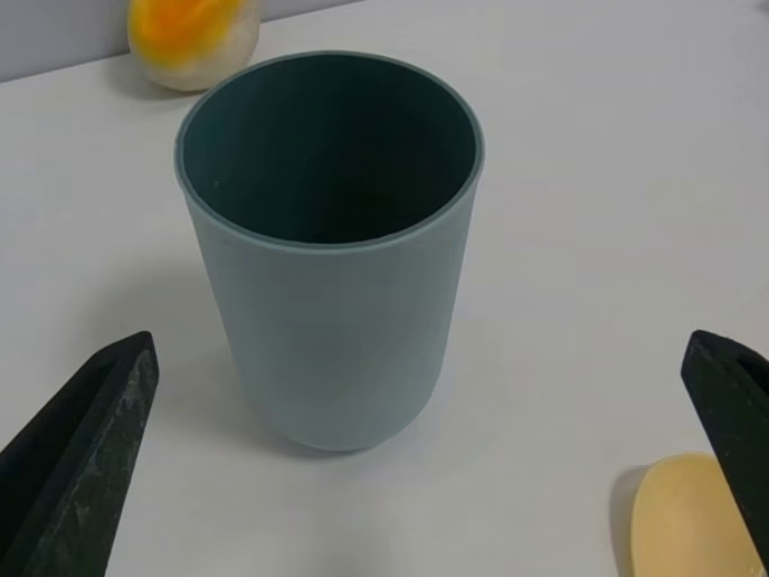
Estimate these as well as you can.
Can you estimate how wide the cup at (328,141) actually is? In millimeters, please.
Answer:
65 mm
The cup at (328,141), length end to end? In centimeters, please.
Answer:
Best guess, 11.0 cm.
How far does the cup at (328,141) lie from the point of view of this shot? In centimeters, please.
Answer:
It's about 20.6 cm away.
